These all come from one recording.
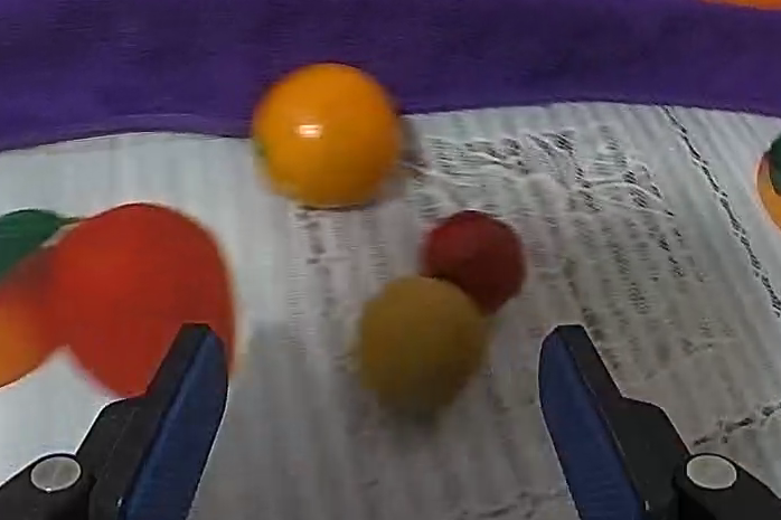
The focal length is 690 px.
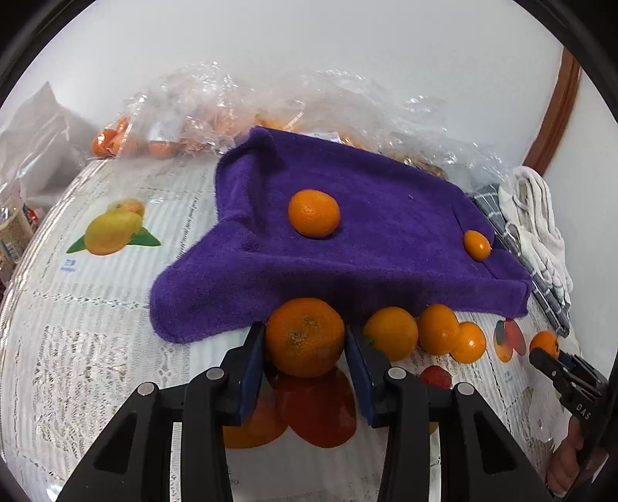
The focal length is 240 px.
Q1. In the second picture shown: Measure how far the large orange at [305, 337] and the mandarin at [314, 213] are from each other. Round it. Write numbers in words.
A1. Ten centimetres

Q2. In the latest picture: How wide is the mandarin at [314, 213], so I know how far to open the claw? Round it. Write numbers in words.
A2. Four centimetres

